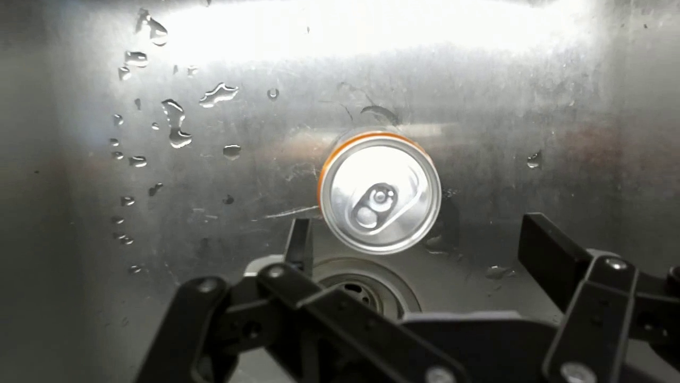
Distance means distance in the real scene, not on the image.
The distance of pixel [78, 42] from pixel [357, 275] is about 8.6 inches.
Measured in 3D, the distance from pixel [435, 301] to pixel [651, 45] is 7.9 inches.
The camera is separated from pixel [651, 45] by 8.8 inches.
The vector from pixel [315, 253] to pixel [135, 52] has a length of 6.5 inches.
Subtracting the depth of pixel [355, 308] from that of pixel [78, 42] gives 5.3 inches.
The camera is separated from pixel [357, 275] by 10.1 inches.
